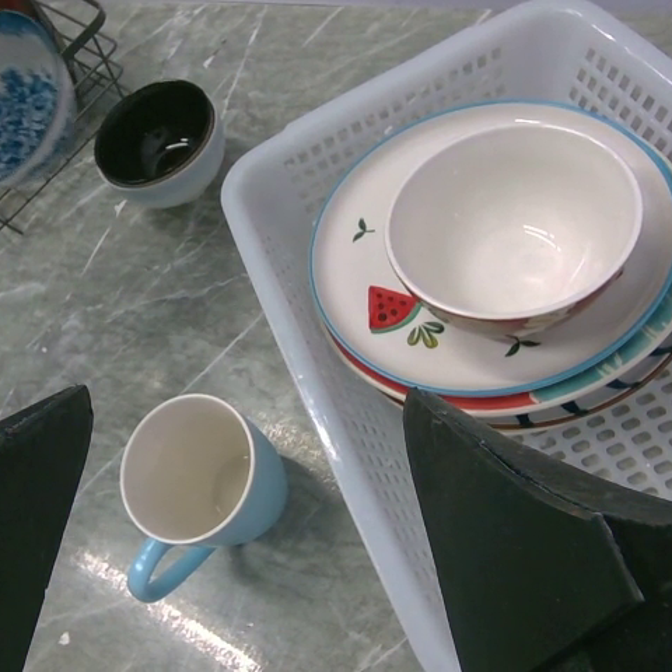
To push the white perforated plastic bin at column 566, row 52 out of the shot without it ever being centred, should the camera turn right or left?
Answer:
left
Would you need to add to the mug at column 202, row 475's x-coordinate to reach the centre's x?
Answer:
yes
